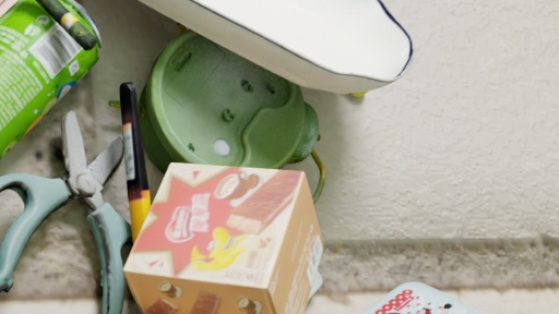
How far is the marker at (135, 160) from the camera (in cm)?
66.8
